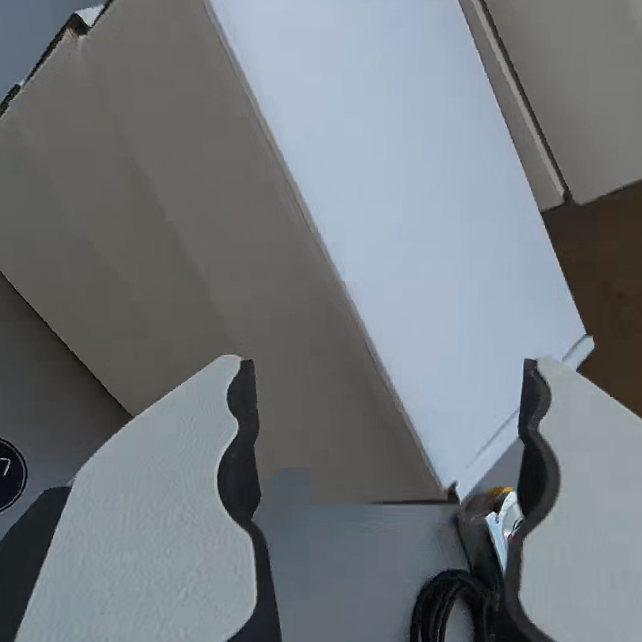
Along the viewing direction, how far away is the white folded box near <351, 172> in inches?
roughly 6.8 inches
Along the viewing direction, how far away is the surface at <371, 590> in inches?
roughly 15.1 inches
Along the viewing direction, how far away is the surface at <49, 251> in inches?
roughly 10.8 inches
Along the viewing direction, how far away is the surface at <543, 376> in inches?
roughly 4.5 inches
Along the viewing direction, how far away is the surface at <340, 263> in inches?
roughly 6.4 inches
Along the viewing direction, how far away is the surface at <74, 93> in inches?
roughly 8.0 inches
